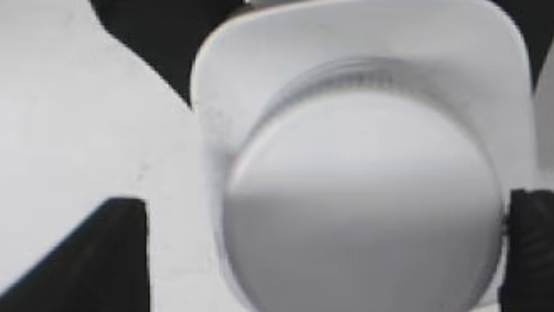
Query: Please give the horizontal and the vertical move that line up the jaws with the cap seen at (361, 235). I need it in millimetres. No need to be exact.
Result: right: 4, then up: 12
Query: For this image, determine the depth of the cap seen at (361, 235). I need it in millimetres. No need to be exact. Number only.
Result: 105
